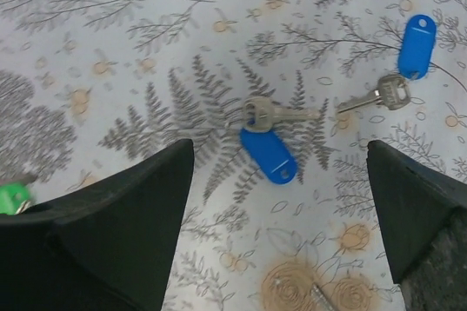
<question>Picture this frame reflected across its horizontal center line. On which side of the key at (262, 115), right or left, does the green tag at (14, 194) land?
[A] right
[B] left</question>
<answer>[B] left</answer>
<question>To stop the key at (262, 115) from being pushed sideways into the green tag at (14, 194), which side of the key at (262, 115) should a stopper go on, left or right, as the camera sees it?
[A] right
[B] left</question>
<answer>[B] left</answer>
